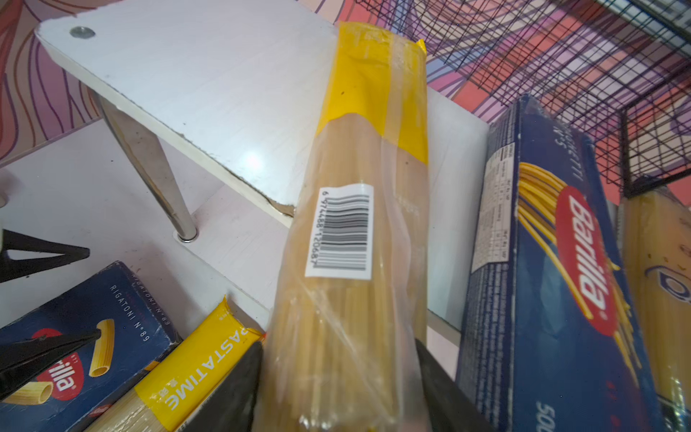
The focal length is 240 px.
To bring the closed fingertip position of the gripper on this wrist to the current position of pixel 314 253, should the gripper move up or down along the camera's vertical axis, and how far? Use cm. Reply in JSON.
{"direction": "up", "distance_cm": 3.7}

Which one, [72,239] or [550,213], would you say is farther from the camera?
[72,239]

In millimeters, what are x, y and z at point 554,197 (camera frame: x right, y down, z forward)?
(127, -9, 137)

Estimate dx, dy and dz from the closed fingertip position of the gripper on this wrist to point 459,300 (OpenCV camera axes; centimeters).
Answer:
(7.4, -0.5, 4.3)

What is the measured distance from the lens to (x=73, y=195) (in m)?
0.435

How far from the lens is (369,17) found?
403mm

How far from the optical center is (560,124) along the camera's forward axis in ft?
0.609

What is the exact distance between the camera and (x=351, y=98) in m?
0.142

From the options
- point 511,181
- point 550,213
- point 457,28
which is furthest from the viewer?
point 457,28

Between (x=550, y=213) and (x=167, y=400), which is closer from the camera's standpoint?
(x=550, y=213)

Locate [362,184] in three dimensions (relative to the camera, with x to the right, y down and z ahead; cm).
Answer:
(1.4, -1.3, 10.7)

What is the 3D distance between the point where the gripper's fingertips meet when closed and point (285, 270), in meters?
0.034

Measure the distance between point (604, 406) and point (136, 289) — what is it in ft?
1.467

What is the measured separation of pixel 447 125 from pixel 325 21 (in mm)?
158

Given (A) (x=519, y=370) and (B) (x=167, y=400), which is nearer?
(A) (x=519, y=370)

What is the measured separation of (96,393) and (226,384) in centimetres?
35.5

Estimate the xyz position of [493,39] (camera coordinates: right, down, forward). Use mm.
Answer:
(230, -232, 340)

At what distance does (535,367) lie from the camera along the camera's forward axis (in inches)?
3.66

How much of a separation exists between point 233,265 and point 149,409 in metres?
0.195

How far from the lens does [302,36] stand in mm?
222

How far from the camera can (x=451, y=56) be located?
1.241 feet

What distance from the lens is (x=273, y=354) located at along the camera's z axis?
0.080 metres

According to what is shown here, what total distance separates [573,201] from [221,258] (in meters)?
0.408

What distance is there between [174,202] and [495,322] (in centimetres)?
34.5

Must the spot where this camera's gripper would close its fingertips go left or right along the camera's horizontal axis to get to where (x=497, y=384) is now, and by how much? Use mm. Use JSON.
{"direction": "right", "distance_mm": 66}

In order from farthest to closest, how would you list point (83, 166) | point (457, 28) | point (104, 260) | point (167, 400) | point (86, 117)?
point (86, 117)
point (83, 166)
point (104, 260)
point (457, 28)
point (167, 400)

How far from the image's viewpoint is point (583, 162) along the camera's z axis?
0.552 feet
